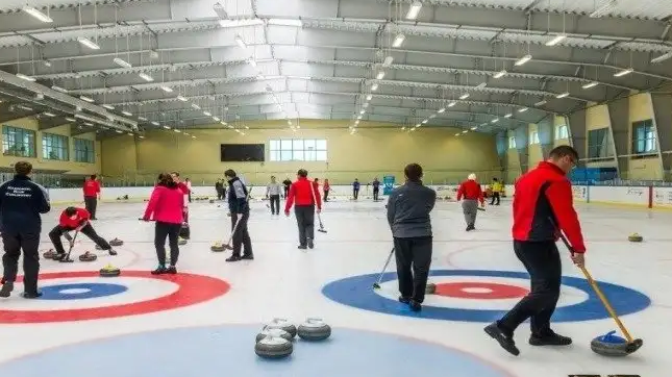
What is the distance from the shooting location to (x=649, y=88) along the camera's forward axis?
3060 cm

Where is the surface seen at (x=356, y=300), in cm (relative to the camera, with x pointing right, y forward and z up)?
(22, 638, -122)

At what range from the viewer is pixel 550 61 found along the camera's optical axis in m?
26.2

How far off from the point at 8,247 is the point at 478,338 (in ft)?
16.7

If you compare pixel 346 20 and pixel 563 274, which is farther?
pixel 346 20

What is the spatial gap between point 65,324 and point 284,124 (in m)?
48.1

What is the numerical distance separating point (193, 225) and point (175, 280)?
10.7m

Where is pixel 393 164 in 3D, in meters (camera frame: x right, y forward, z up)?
(5.06, 53.15, 2.15)

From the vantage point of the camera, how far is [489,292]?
698cm

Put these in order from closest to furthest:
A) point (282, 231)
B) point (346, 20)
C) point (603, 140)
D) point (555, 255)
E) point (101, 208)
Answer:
point (555, 255) → point (282, 231) → point (346, 20) → point (101, 208) → point (603, 140)

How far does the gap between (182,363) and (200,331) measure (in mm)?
916

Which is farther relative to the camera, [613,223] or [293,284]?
[613,223]

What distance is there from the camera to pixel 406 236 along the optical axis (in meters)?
5.86

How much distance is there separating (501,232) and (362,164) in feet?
124

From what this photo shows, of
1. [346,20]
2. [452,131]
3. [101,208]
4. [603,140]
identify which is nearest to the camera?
[346,20]

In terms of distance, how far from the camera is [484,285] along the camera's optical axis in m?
7.40

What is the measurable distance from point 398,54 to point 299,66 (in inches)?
301

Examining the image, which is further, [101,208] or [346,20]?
[101,208]

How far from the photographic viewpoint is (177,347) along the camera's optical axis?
14.7ft

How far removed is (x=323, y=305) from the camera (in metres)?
6.16

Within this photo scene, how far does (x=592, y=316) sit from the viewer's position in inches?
221

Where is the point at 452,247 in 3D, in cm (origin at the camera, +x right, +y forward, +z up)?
(232, 1192, -119)

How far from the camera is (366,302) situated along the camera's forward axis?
6.27 meters
